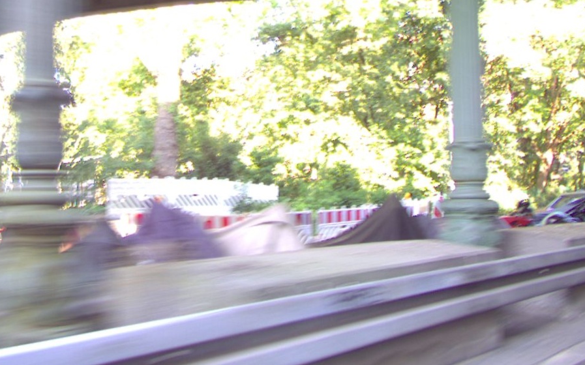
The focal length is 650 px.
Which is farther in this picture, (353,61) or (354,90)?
(353,61)

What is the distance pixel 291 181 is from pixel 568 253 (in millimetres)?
19678

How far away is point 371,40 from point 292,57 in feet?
10.3

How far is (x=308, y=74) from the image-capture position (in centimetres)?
2619

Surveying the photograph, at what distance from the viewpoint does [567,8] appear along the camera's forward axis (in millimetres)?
26266

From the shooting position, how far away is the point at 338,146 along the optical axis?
990 inches

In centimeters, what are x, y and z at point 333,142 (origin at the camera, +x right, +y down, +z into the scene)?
(142, -143, 2482)

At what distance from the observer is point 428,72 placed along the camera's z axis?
140ft

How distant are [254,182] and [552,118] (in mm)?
23930

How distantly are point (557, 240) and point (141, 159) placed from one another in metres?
14.8

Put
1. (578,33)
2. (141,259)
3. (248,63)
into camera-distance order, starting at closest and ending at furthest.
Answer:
(141,259), (578,33), (248,63)

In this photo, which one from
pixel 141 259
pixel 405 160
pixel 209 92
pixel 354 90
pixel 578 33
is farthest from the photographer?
pixel 209 92

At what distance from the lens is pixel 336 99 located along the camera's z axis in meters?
28.1

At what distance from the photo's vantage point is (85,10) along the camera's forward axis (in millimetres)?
2596

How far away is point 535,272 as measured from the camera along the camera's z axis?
5.42 meters

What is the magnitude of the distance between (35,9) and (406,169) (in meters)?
29.3

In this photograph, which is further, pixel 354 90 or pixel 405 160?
pixel 405 160

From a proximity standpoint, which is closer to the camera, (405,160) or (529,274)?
(529,274)

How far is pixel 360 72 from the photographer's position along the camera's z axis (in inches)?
1214

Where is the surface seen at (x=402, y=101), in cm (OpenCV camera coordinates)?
(463, -341, 2998)

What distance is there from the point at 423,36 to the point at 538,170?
12828mm

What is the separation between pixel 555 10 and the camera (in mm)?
27326

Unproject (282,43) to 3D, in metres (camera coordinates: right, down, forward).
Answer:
(-0.55, -6.19, 30.47)
